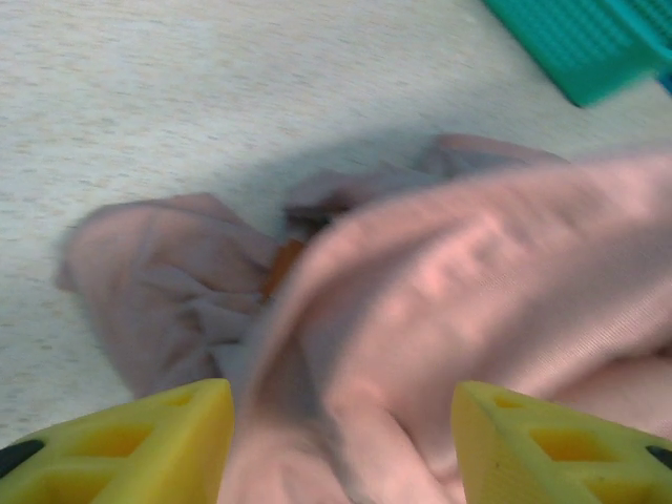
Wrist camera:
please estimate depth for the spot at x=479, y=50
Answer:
Approximately 47.4 cm
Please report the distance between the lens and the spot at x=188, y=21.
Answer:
Approximately 37.6 cm
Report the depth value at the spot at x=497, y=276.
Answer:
Approximately 13.4 cm
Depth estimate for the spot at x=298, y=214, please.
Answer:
Approximately 30.1 cm
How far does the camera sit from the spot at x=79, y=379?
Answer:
Approximately 23.8 cm
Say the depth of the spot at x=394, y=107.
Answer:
Approximately 39.8 cm
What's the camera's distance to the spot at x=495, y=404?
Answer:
Approximately 7.7 cm
